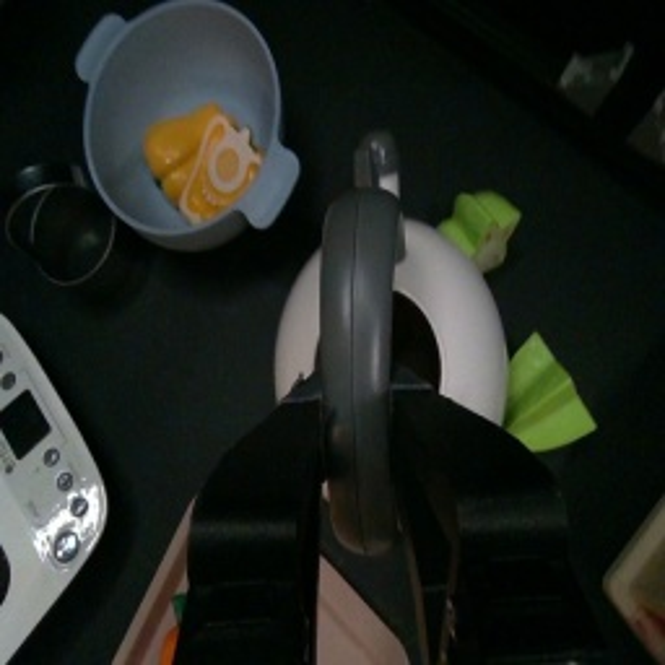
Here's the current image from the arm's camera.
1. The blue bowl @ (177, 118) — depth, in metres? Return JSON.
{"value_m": 0.297}
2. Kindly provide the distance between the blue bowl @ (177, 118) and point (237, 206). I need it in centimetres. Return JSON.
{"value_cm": 9.6}
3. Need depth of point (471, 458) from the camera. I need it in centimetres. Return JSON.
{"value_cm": 8.2}
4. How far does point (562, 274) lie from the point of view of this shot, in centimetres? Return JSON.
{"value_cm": 26.0}
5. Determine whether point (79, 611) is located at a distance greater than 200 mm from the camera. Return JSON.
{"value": true}
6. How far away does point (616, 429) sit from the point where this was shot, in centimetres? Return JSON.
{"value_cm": 23.9}
